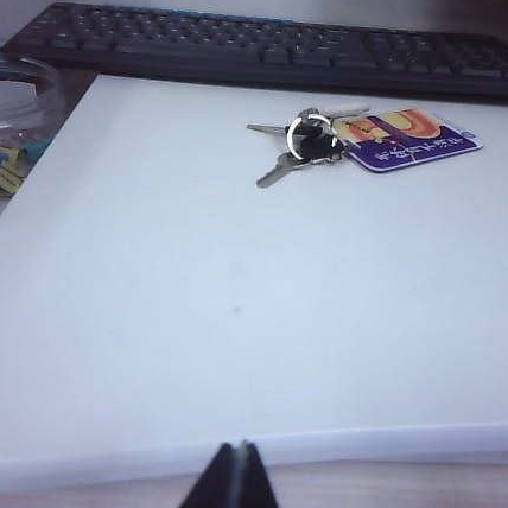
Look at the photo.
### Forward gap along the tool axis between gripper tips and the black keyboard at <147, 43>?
39 cm

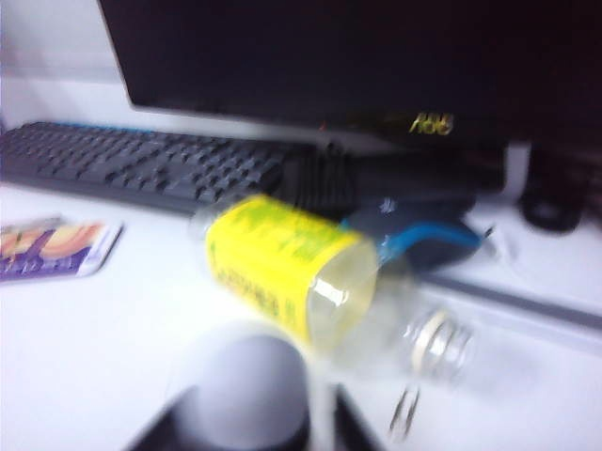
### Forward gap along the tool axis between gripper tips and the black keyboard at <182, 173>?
29 cm

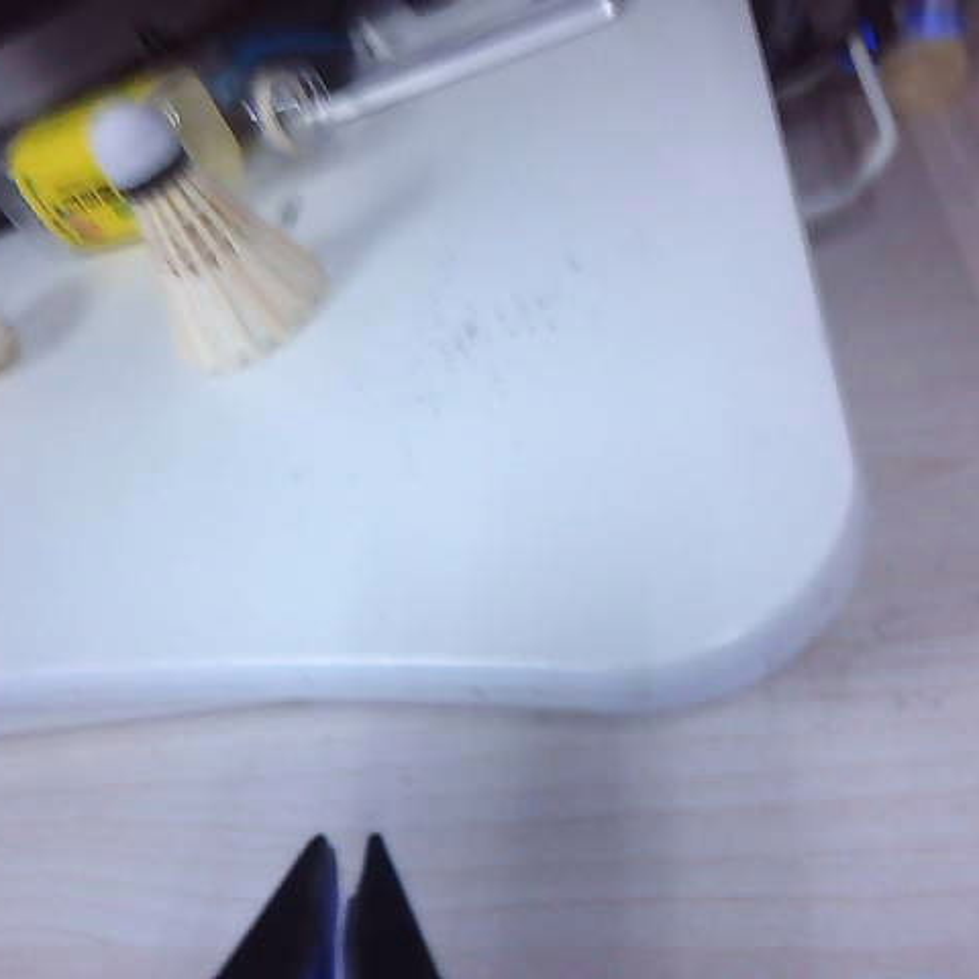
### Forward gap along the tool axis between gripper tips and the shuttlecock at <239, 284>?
24 cm

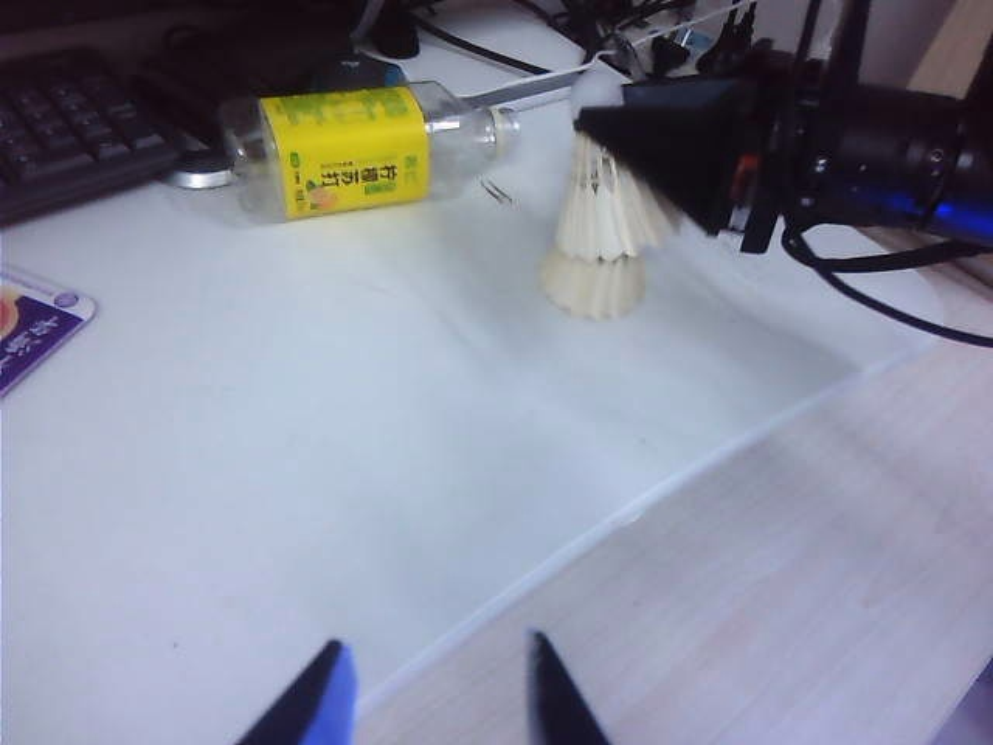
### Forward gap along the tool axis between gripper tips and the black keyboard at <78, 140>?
33 cm

